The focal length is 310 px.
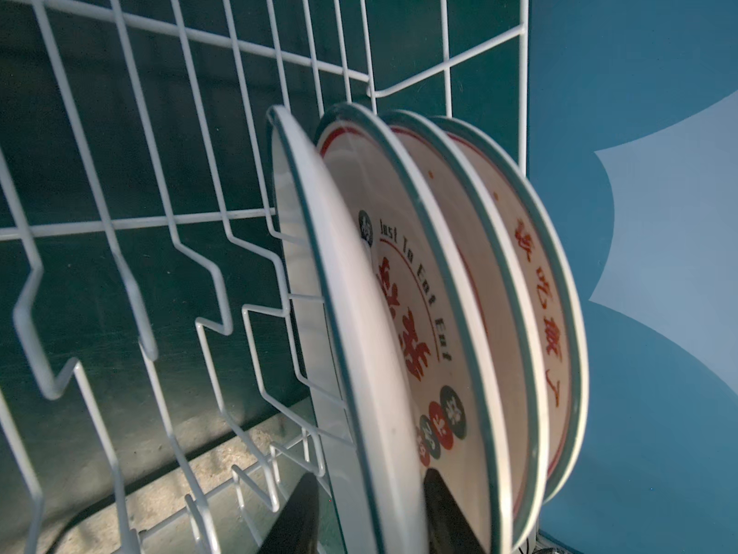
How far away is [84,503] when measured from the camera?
5.84 inches

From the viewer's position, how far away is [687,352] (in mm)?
444

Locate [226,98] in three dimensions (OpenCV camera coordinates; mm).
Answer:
(-81, -94, 187)

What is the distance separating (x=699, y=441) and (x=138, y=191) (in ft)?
2.42

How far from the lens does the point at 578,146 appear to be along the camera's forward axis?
1.603 feet

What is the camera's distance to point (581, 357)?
0.305 feet

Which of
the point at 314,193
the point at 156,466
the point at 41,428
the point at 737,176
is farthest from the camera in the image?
the point at 737,176

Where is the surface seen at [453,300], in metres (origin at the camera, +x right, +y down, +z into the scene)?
(0.021, 0.006, 0.077)

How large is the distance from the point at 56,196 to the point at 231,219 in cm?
7.4

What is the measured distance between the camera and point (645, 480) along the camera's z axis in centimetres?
50.8

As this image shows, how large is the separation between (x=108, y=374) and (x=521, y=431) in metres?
0.19

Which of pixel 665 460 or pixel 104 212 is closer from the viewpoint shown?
pixel 104 212

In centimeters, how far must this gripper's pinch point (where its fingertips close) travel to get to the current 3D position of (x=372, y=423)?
4.1

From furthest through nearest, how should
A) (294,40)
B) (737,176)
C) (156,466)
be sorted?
(737,176), (294,40), (156,466)

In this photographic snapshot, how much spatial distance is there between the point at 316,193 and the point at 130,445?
17.9 cm

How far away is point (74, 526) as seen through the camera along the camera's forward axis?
0.478 feet

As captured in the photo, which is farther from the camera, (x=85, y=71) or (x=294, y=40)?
(x=294, y=40)

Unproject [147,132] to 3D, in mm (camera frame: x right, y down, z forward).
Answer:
(-111, -67, 163)

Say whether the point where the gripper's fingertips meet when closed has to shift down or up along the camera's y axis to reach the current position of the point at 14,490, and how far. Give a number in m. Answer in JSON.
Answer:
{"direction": "down", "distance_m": 0.031}

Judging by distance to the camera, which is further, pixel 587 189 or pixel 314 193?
pixel 587 189

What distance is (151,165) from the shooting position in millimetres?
164

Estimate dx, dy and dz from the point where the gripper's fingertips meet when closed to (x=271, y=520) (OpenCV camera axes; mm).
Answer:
(-72, 111, 128)

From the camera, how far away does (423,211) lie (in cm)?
8.6

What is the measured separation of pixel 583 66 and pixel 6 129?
60.3 centimetres

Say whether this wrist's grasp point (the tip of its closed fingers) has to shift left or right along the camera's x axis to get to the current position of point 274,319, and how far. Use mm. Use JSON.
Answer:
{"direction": "left", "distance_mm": 65}

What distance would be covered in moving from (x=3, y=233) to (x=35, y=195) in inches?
0.74

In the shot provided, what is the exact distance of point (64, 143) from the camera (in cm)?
14.3
